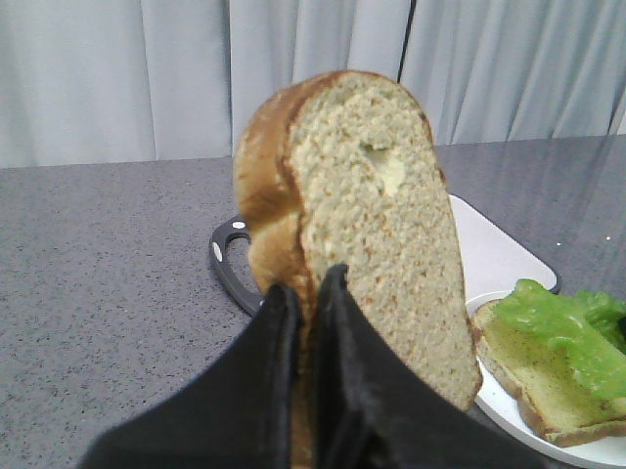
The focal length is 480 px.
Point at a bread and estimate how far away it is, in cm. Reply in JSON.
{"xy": [559, 409], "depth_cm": 34.2}
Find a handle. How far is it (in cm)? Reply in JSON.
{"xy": [231, 230], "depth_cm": 55.4}
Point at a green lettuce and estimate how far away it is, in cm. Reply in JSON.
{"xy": [579, 324], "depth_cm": 36.4}
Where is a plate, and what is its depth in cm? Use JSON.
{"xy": [592, 454], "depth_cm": 33.0}
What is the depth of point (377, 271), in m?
0.143
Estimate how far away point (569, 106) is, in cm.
95.5
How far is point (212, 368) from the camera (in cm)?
8.1
